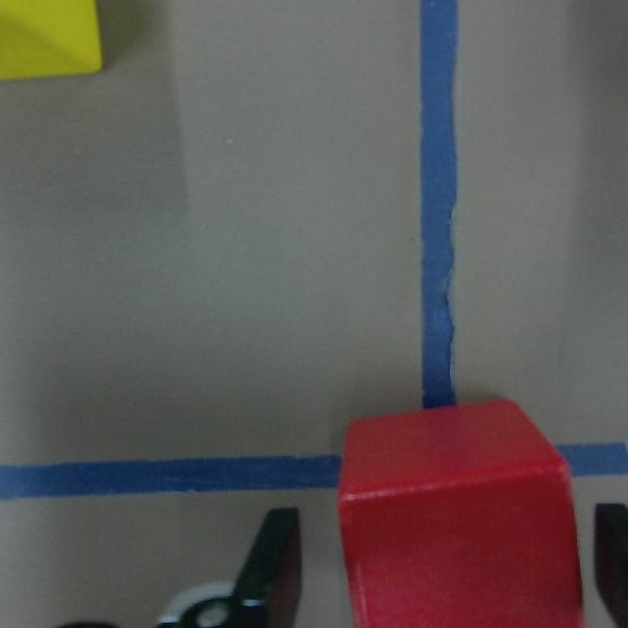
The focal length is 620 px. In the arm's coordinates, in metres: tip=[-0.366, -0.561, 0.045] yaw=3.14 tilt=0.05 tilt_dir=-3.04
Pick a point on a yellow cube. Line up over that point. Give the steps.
Yellow cube: pixel (24, 31)
Spot straight below the gripper: (443, 531)
Error right in the image ≈ -0.099 m
Error up in the image ≈ 0.125 m
Image right, in the arm's axes = (cos(yaw), sin(yaw)) = (cos(3.14), sin(3.14)) = (-1.000, 0.002)
Image up, in the arm's axes = (-sin(yaw), cos(yaw)) = (-0.002, -1.000)
Move = error right × image right + error up × image up = -0.099 × (-1.000, 0.002) + 0.125 × (-0.002, -1.000) = (0.099, -0.125) m
Target = tip + move = (-0.366, -0.561) + (0.099, -0.125) = (-0.267, -0.686) m
Length of the move = √(0.099² + (-0.125)²) = 0.159 m
Lined up already (within 0.02 m)? 0.159 ≥ 0.02, so no
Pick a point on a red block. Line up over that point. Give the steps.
Red block: pixel (455, 506)
Spot straight below the gripper: (443, 531)
Error right in the image ≈ 0.001 m
Error up in the image ≈ 0.012 m
Image right, in the arm's axes = (cos(yaw), sin(yaw)) = (cos(3.14), sin(3.14)) = (-1.000, 0.002)
Image up, in the arm's axes = (-sin(yaw), cos(yaw)) = (-0.002, -1.000)
Move = error right × image right + error up × image up = 0.001 × (-1.000, 0.002) + 0.012 × (-0.002, -1.000) = (-0.001, -0.012) m
Target = tip + move = (-0.366, -0.561) + (-0.001, -0.012) = (-0.367, -0.573) m
Length of the move = √((-0.001)² + (-0.012)²) = 0.012 m
Lined up already (within 0.02 m)? 0.012 < 0.02, so yes
